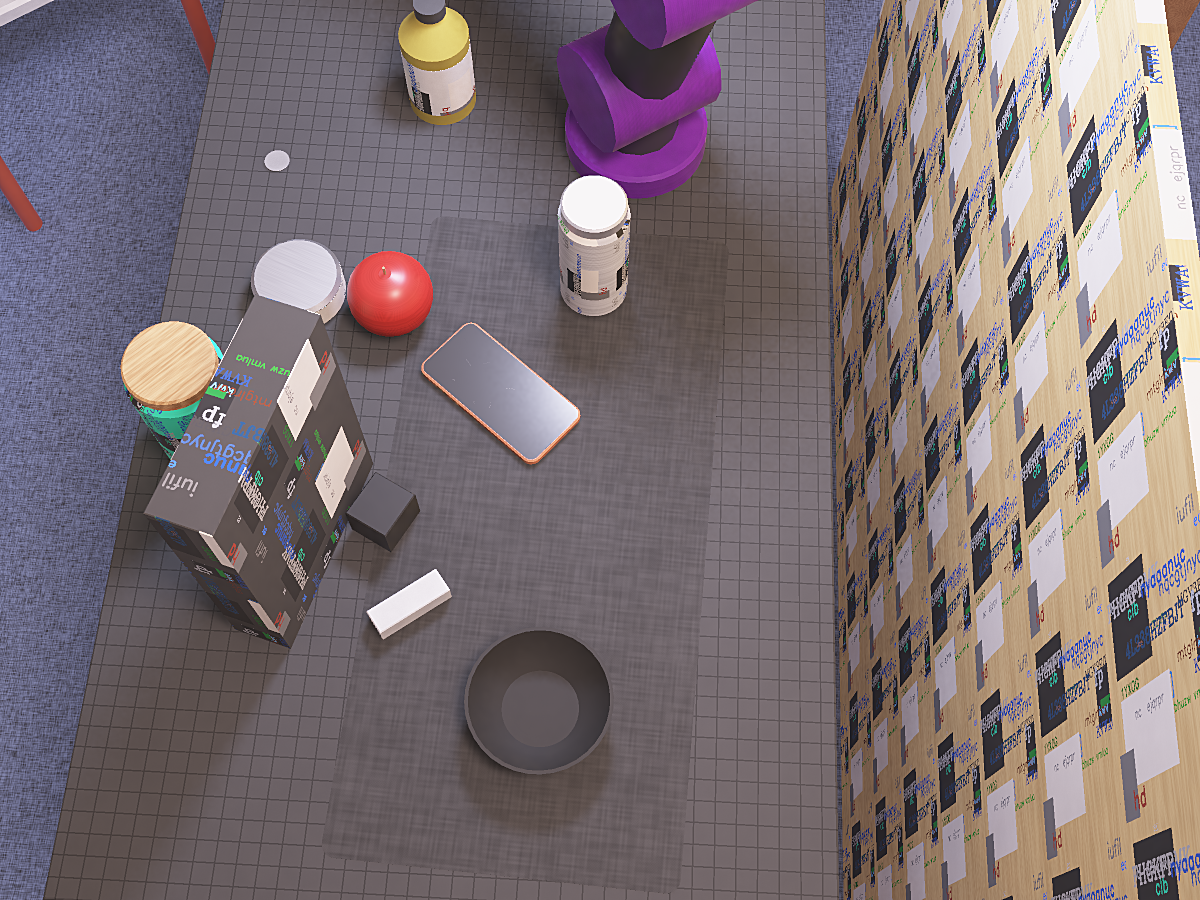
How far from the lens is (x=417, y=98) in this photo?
1413mm

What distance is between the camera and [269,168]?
1416mm

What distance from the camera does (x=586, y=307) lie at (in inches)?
52.44

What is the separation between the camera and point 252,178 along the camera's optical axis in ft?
4.637

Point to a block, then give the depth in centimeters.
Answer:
(409, 604), 121.4 centimeters

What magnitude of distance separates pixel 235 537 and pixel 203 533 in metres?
0.043

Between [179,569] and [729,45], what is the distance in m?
0.769

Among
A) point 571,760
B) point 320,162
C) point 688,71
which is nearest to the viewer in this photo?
point 571,760

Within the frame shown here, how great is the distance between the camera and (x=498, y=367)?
132.0cm

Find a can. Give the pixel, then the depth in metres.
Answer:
[301, 277], 1.327 metres

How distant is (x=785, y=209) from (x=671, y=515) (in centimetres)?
34.6

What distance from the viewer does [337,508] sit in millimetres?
1224

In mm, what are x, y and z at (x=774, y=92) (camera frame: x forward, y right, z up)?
(1460, 180, 368)

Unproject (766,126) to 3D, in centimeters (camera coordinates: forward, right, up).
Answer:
(144.3, 16.9, 32.9)

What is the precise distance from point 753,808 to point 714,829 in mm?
37

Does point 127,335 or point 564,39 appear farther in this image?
point 127,335

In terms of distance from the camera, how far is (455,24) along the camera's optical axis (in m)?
1.350

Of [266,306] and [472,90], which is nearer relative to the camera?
[266,306]

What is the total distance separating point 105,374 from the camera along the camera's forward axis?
89.08 inches
